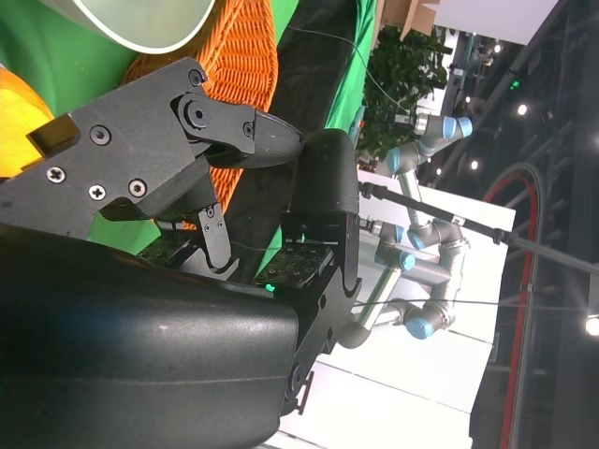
how far away is the surface at (418,58) from the camera in this shot
Answer in m. Somewhere near 3.91 m.
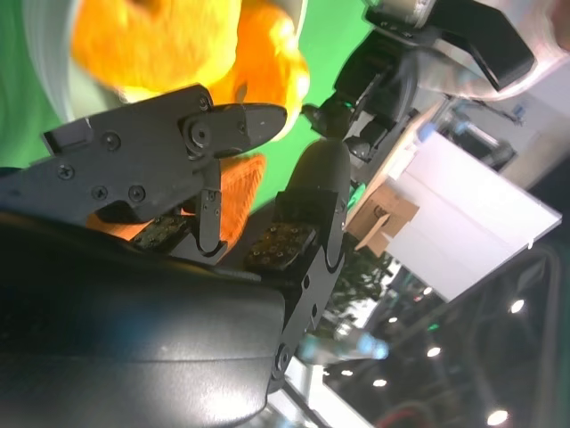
how far away is the surface at (535,176) from the camera in this shot
Answer in m. Somewhere near 4.25 m.
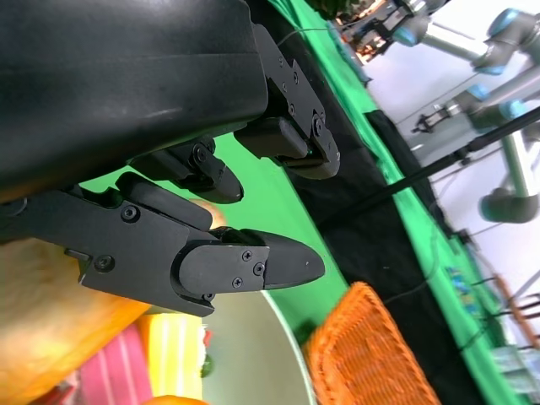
how far away is the surface at (492,14) from the camera in this shot
Answer in m. Somewhere near 1.38 m.
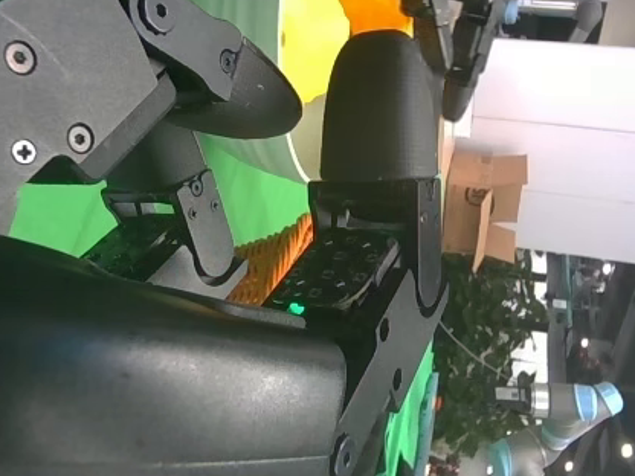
how far away is the surface at (496,339) from the camera in this shot
Answer in m. Somewhere near 4.20 m.
